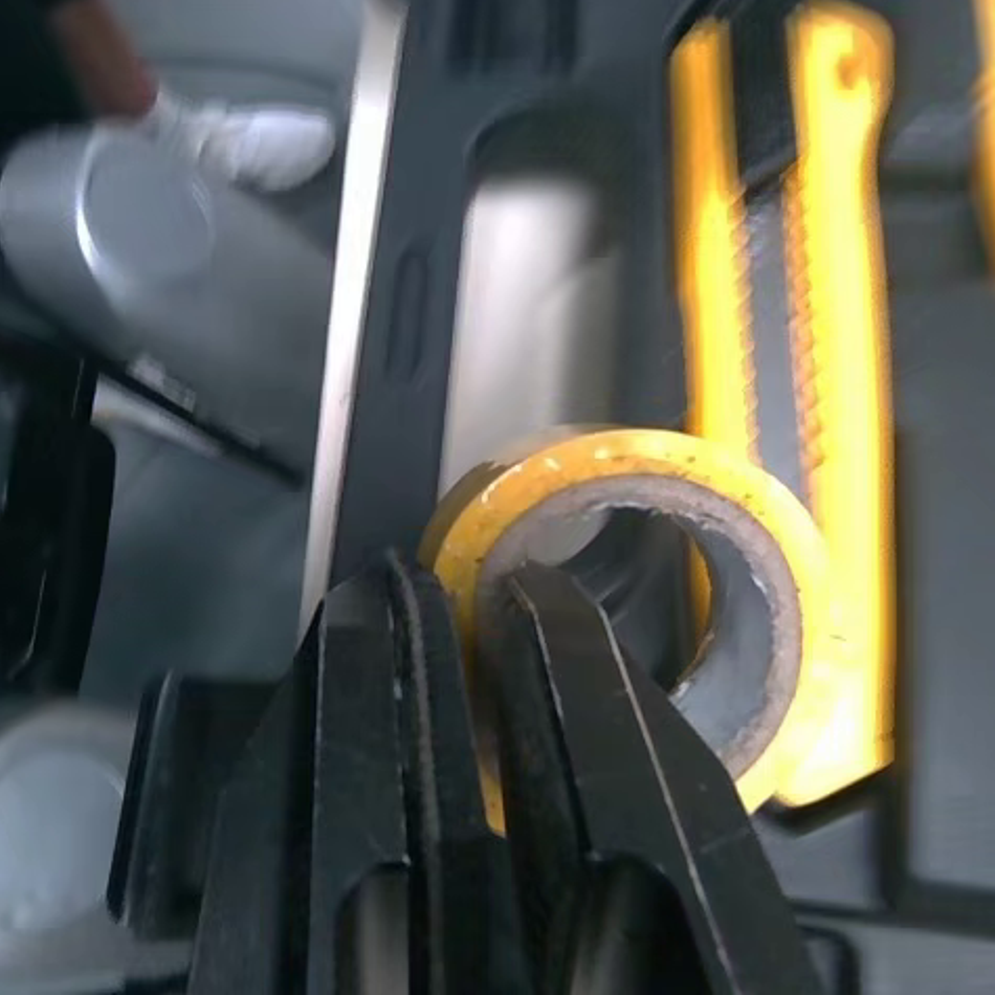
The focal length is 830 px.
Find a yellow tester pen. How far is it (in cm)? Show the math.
Pixel: (782, 277)
Endpoints: (691, 400), (890, 399)
Size in pixels = √((890 − 691)² + (400 − 399)²) = 199 px
Physical size ≈ 2.8 cm
Distance = focal length × physical size / size in pixels = 830 × 2.8 / 199 = 11.7 cm
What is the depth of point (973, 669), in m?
0.107
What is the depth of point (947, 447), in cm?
11.6
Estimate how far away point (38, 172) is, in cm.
32.3
